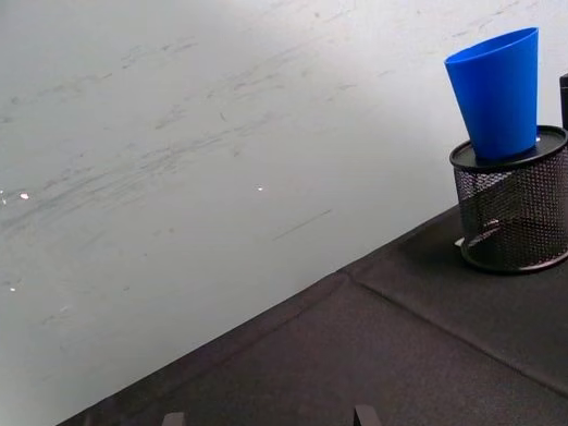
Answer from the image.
the blue cup at <492, 73> len: 9 cm
lens-to-blue cup at <492, 73> distance: 30 cm
